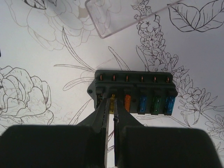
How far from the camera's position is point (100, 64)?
0.17m

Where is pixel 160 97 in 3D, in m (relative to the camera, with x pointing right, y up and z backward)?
(0.050, -0.013, -0.146)

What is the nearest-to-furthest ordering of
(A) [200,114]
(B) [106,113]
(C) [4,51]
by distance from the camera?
(B) [106,113], (C) [4,51], (A) [200,114]

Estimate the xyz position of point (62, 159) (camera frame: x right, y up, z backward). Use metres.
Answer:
(-0.011, -0.016, -0.030)

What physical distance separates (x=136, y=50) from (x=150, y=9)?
0.146ft

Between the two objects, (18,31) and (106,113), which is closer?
(106,113)

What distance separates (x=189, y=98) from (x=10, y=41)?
0.24 metres

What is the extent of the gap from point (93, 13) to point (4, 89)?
15.8cm

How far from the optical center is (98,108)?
0.11 meters

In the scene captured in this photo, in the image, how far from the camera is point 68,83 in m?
0.18

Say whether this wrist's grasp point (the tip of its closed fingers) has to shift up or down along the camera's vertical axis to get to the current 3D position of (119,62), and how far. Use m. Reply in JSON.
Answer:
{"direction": "up", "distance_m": 0.045}

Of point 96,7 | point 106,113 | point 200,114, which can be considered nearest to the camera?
point 106,113

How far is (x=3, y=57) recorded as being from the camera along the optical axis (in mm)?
170

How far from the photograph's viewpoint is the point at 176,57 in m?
0.16

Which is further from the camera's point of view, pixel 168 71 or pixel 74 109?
pixel 74 109

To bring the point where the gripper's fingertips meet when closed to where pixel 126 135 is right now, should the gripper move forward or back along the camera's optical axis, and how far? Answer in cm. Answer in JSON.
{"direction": "back", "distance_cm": 11.5}

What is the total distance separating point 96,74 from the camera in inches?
6.40

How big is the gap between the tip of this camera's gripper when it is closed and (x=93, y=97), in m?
0.03

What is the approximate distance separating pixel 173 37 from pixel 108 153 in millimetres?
138

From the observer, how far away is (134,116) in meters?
0.20

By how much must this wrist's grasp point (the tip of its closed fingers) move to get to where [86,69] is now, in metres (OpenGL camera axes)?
(-0.028, 0.037, -0.023)

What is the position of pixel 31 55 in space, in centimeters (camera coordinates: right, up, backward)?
(-10.1, 3.6, -16.8)

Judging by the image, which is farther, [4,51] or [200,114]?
[200,114]

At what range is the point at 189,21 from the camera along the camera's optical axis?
148 mm

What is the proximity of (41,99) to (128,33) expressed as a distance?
0.478 feet

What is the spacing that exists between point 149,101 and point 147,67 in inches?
1.69

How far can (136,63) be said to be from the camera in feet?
0.55
